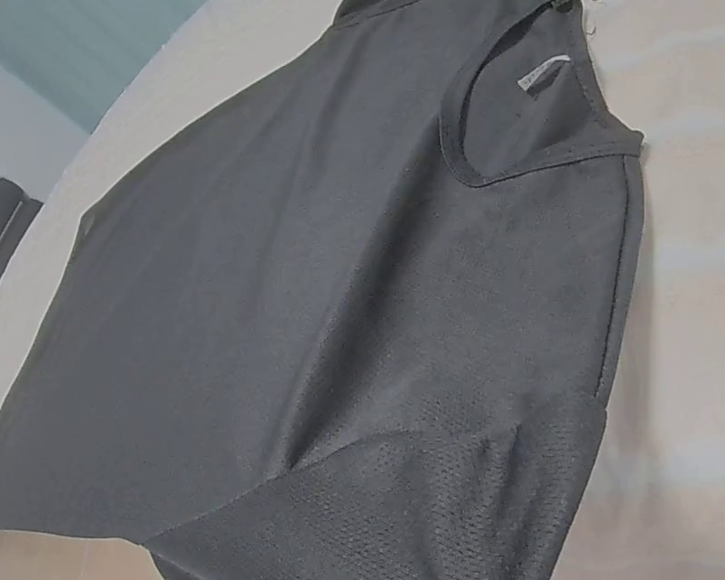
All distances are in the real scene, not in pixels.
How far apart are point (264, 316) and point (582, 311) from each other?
166 millimetres

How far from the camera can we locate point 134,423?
0.282 meters

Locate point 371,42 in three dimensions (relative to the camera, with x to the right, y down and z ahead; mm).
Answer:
(1, -204, 386)

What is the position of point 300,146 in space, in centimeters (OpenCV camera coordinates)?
(-4.4, -10.0, 33.8)

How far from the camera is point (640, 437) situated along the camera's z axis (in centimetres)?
12.5

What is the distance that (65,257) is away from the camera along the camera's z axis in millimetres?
646

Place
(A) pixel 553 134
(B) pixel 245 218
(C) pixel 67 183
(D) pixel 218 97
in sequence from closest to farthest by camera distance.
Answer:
(A) pixel 553 134 < (B) pixel 245 218 < (D) pixel 218 97 < (C) pixel 67 183

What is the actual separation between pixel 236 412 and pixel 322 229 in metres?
0.106

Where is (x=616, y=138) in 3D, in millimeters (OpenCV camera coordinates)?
(108, -73, 193)

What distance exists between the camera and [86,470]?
294 millimetres

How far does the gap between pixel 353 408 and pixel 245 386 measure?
74 mm

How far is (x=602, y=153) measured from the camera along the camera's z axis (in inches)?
7.44

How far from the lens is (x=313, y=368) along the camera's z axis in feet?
0.656

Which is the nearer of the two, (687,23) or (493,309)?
(493,309)

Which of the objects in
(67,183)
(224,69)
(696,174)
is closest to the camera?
(696,174)

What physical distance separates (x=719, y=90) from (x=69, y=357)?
0.504 m

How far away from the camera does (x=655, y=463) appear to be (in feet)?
0.396

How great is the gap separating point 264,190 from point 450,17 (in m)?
0.184

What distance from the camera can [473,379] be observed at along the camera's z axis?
15.9 centimetres

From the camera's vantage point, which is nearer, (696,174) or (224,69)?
(696,174)

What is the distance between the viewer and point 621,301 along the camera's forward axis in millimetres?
146

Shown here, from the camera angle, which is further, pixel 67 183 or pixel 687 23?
pixel 67 183

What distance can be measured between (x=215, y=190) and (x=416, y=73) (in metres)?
0.179
